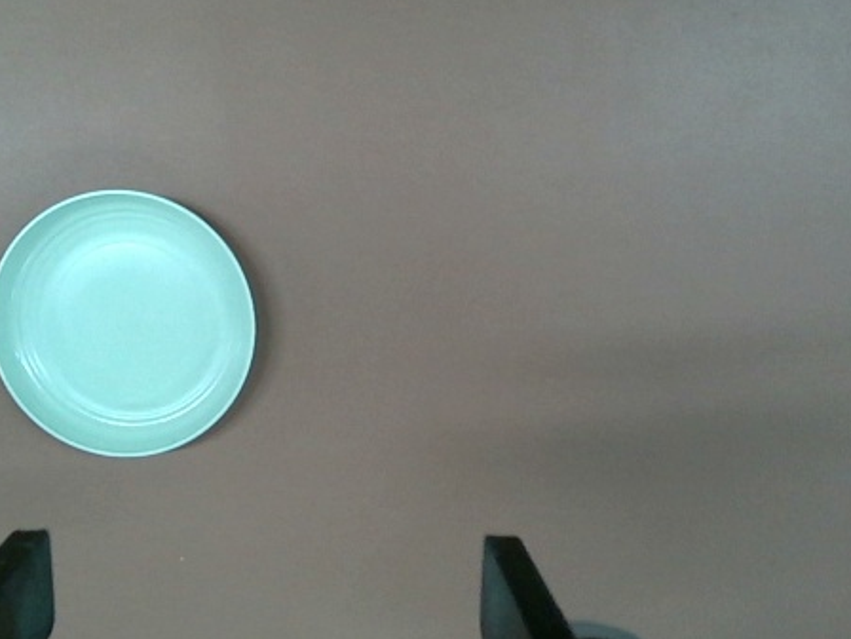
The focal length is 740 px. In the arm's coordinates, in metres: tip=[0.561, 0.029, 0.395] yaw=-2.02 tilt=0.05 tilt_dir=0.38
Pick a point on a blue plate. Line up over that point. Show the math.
Blue plate: pixel (120, 309)
Where the gripper would land: (322, 321)
Gap right in the image ≈ -0.151 m
Gap up in the image ≈ 0.011 m
Image right, in the arm's axes = (cos(yaw), sin(yaw)) = (cos(-2.02), sin(-2.02)) = (-0.434, -0.901)
Image up, in the arm's axes = (-sin(yaw), cos(yaw)) = (0.901, -0.434)
Move = gap right × image right + gap up × image up = -0.151 × (-0.434, -0.901) + 0.011 × (0.901, -0.434) = (0.075, 0.131) m
New position = tip + move = (0.561, 0.029) + (0.075, 0.131) = (0.636, 0.160) m
Length of the move = √(0.075² + 0.131²) = 0.151 m
Lined up before moving (within 0.02 m)? 0.151 ≥ 0.02, so no
